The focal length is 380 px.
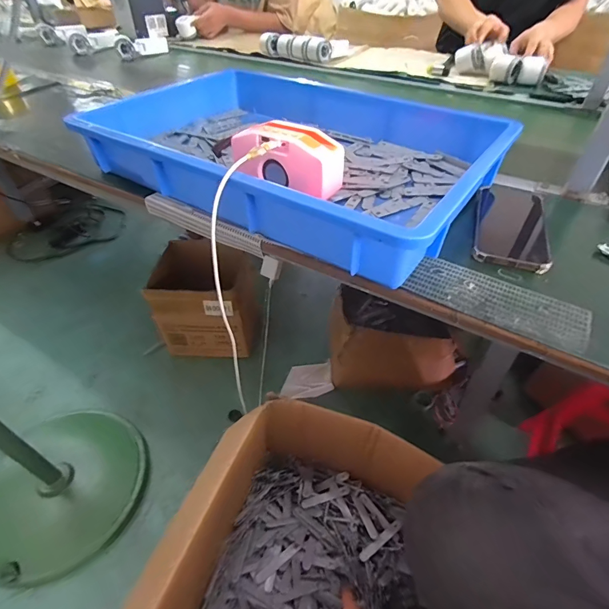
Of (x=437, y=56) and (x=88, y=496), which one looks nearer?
(x=88, y=496)

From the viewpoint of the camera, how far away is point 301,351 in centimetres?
121.7

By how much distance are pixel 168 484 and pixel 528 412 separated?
39.93 inches

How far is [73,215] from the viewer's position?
1898mm

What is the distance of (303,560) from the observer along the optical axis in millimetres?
678

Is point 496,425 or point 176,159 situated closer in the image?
point 176,159

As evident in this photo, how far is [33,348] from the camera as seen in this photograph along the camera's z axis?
4.439 feet

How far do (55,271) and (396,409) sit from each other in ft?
5.062

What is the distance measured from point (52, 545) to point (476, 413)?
115.2 centimetres

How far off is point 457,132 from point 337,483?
673 mm

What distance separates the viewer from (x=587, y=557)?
36.2 centimetres

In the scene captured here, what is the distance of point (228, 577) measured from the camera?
26.07 inches

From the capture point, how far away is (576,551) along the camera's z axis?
361 millimetres

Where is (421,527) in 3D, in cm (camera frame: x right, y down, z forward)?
(11.8, 22.4, 37.9)

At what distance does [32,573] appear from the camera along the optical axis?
2.877 ft

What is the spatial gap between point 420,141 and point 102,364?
1.254m

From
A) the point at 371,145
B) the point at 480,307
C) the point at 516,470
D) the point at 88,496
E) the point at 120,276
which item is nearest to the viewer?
the point at 480,307

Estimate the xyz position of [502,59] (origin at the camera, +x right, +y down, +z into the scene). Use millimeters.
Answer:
(483, -597, 921)

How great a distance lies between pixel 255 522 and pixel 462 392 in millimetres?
708

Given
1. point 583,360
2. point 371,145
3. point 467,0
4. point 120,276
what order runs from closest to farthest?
point 583,360 < point 371,145 < point 467,0 < point 120,276

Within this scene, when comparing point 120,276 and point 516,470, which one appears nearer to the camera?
point 516,470

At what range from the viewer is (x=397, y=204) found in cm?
50.3

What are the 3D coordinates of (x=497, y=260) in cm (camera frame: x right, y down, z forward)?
(22.0, -5.0, 43.0)
